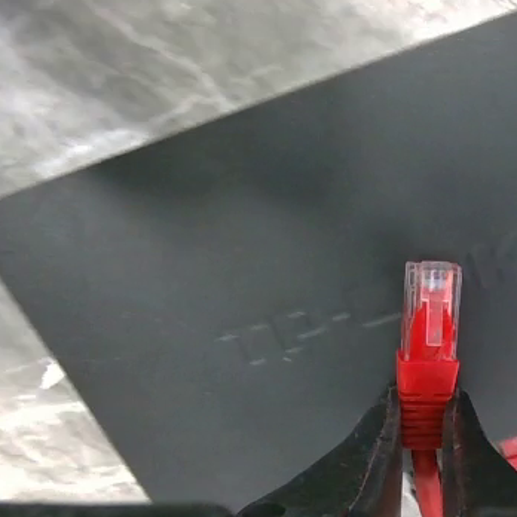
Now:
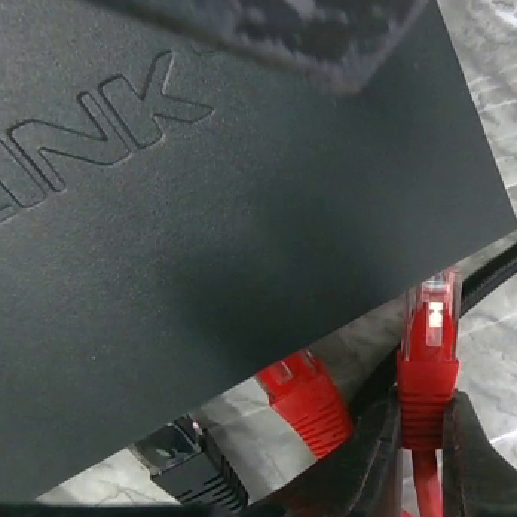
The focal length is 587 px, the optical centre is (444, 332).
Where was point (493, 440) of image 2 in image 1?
out of view
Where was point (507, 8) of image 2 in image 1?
out of view
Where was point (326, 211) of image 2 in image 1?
out of view
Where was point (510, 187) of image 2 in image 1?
out of view
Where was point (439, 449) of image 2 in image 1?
on the gripper
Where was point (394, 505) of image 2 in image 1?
on the gripper
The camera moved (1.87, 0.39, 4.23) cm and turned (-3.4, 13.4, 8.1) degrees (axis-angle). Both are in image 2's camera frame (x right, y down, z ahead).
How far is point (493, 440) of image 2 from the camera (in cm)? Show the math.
Same point in image 1: out of view, so can't triangulate
Depth: about 17.5 cm
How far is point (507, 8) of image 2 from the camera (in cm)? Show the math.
Same point in image 1: out of view, so can't triangulate
Depth: about 12.3 cm
